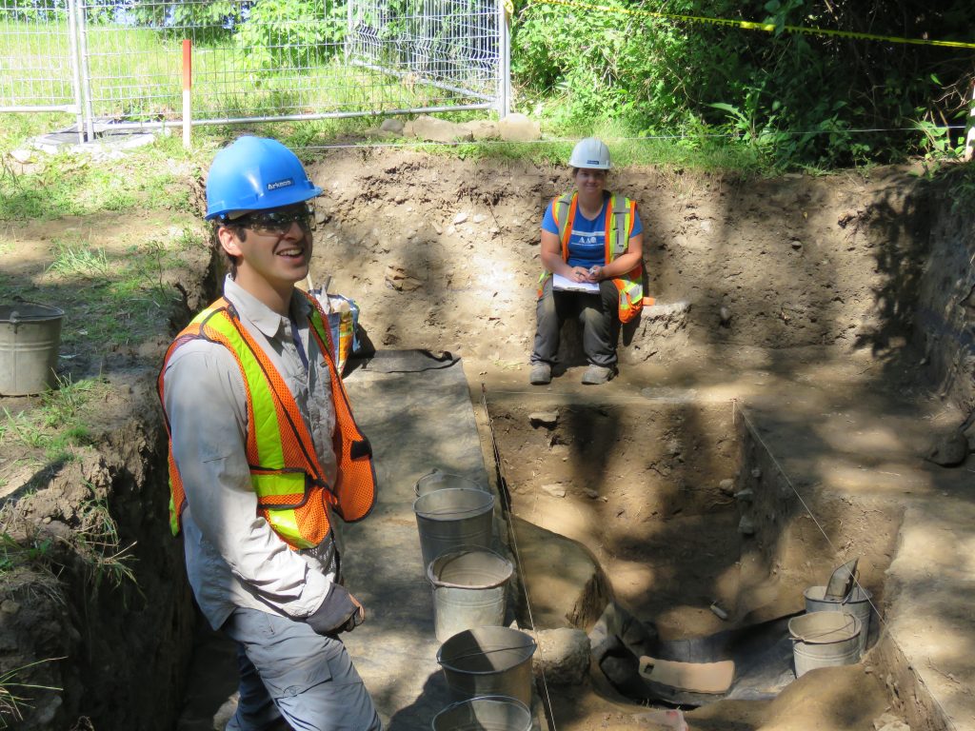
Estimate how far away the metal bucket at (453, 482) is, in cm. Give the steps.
Endpoints: (414, 494), (483, 487)
Actual size ≈ 37.0 cm
Apparent size = sqrt((483 - 414)^2 + (494 - 487)^2) = 69 px
Focal length ≈ 990 px
Depth = focal length * actual size / apparent size = 990 * 37.0 / 69 = 530.9 cm
